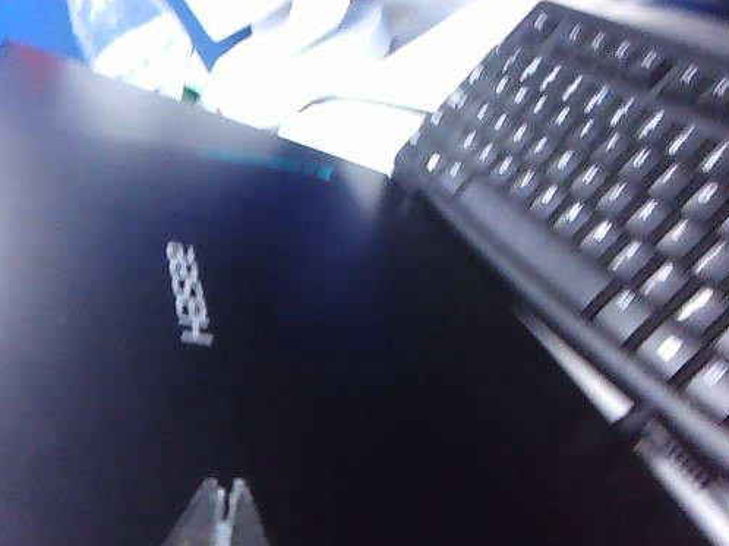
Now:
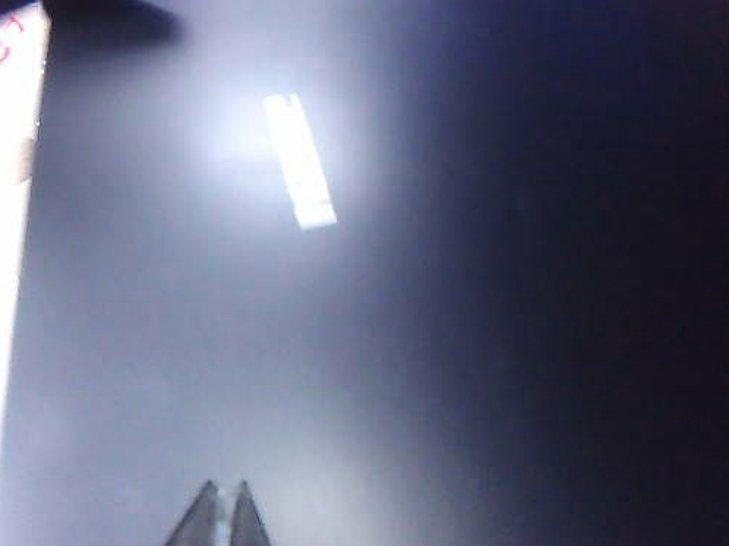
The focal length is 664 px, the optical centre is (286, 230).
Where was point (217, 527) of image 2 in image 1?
on the gripper
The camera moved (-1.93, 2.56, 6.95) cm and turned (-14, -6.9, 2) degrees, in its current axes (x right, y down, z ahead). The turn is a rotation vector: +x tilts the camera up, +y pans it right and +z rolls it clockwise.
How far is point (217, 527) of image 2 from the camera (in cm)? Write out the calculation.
Same point in image 1: it moves with the camera, so can't triangulate
Depth ≈ 8.3 cm
